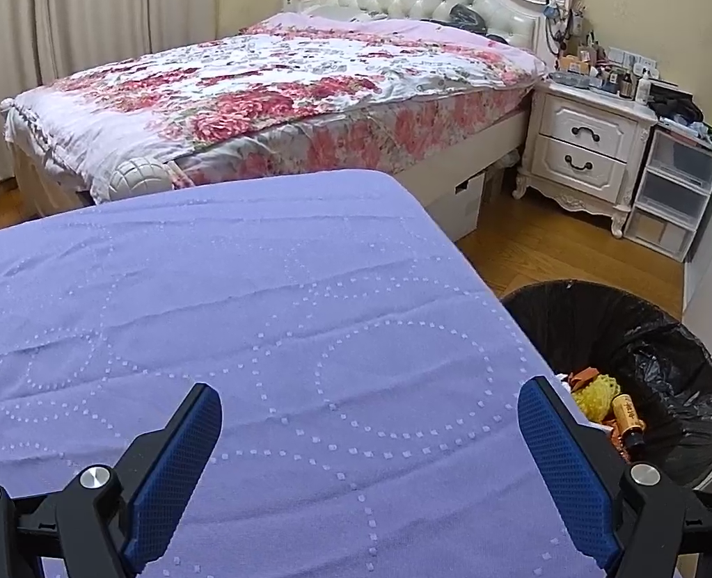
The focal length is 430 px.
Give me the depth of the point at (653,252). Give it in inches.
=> It's about 58.8 inches away.
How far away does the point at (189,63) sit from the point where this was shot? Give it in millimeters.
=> Its depth is about 1201 millimeters.
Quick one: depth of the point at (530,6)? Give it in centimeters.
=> It's roughly 159.3 centimeters from the lens.
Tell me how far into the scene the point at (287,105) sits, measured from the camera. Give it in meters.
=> Close to 0.732 meters.
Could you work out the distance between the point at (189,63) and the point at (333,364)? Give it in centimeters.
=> ~135.3 centimeters
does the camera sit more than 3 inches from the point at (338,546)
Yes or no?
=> yes
